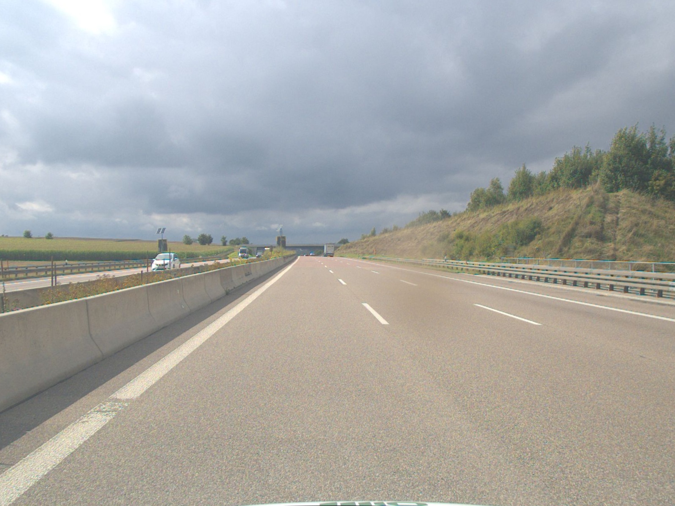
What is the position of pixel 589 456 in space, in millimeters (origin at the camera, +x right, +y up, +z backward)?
(1966, -1512, -5318)

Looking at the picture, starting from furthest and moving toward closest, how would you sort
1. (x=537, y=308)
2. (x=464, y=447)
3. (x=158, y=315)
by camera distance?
(x=537, y=308), (x=158, y=315), (x=464, y=447)

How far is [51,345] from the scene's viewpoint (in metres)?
7.93

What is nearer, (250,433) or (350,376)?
(250,433)

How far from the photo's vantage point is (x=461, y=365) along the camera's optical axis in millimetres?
9419

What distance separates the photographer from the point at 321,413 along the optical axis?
21.4 ft

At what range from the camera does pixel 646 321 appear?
637 inches

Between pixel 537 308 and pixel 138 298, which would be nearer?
pixel 138 298

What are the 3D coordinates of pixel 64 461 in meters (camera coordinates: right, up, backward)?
(-1.97, -1.43, -4.93)

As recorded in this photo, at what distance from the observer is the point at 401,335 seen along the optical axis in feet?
41.9

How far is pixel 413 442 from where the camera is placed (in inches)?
218

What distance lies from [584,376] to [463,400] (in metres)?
2.40

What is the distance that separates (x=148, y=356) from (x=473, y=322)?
26.7 ft

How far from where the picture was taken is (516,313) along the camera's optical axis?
18.0 metres

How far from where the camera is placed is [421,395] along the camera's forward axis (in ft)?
24.2

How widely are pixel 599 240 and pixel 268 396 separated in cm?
5167

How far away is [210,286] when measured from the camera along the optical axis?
20.8 metres

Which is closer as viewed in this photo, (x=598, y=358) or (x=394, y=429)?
(x=394, y=429)

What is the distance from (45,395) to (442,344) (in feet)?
21.7

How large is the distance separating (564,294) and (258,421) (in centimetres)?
2255

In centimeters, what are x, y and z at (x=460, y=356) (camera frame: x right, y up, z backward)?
(185, -150, -1029)

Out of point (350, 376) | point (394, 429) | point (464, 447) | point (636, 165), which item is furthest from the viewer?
point (636, 165)

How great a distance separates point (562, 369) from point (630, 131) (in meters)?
65.0
